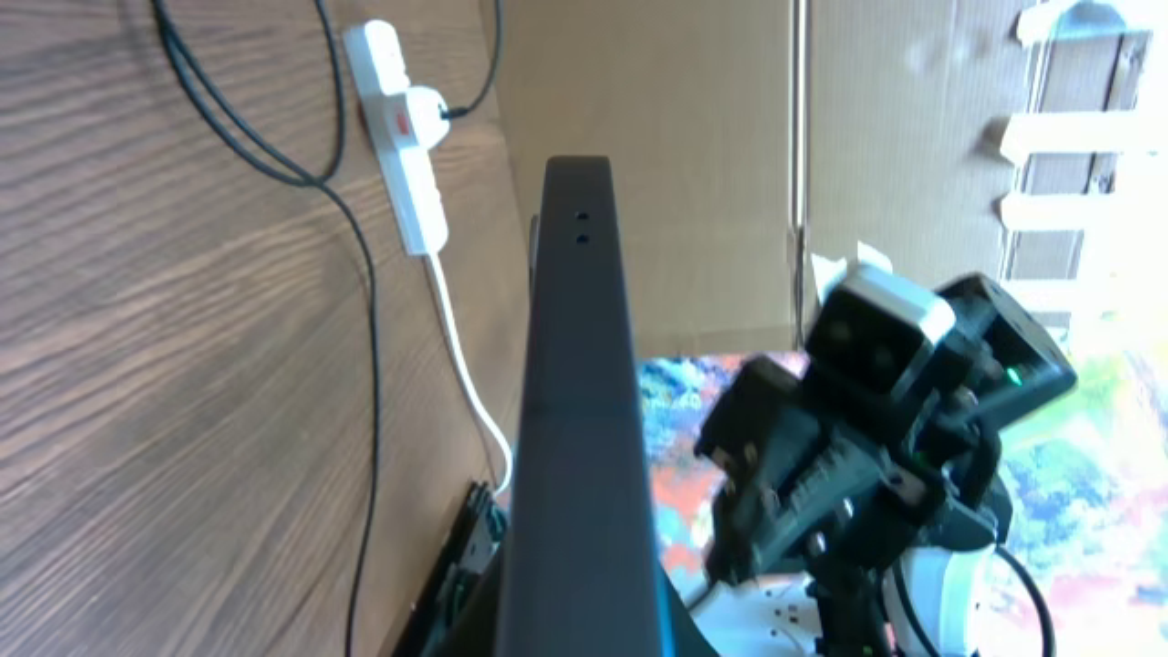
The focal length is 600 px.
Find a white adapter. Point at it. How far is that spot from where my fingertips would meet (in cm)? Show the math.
Where the fingertips would meet: at (579, 539), depth ~ 9.5 cm
White adapter: at (404, 108), depth ~ 50.3 cm
Ahead = object depth - fingertip depth = 50.3 - 9.5 = 40.8 cm
Right of the fingertips ~ -15.4 cm
Down from the fingertips ~ -22.2 cm
Distance = sqrt(ahead**2 + right**2 + down**2) = sqrt(40.8**2 + (-15.4)**2 + (-22.2)**2) = 48.9 cm
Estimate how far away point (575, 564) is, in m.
0.06
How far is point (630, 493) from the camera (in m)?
0.07
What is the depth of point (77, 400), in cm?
26.6
